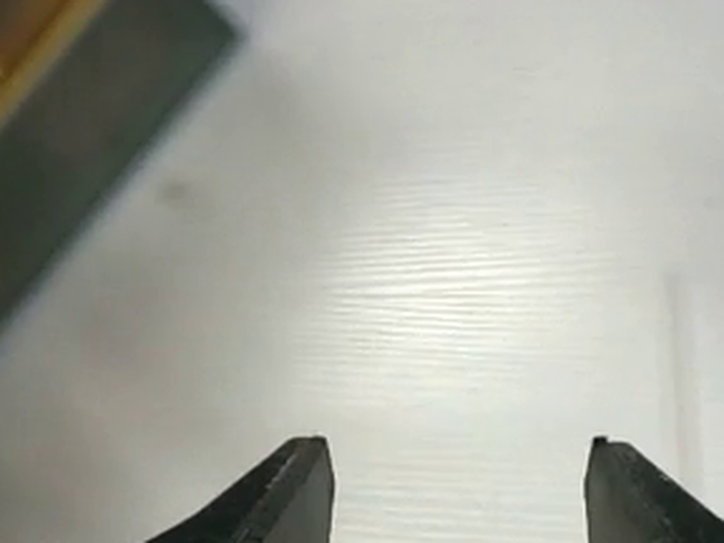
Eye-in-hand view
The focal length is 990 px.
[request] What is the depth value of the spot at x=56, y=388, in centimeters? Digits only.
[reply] 38.9
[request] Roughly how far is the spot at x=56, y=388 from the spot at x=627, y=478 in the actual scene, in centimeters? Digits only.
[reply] 31.1
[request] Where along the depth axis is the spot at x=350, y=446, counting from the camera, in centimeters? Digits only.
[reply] 35.3
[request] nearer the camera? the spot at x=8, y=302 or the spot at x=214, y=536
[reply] spot at x=214, y=536
